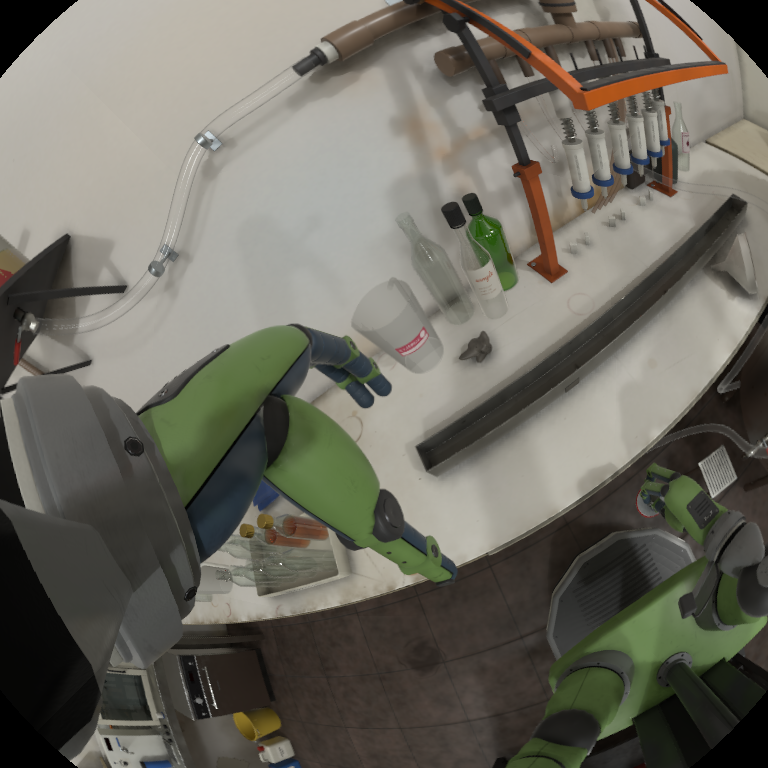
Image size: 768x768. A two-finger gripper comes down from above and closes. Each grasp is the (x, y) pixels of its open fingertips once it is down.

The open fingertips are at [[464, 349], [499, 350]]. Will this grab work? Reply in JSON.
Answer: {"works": true}

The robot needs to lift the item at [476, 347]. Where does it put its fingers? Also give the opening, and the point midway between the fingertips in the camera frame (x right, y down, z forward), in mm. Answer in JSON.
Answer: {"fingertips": [[461, 364], [491, 339]], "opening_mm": 90, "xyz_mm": [205, -71, 630]}

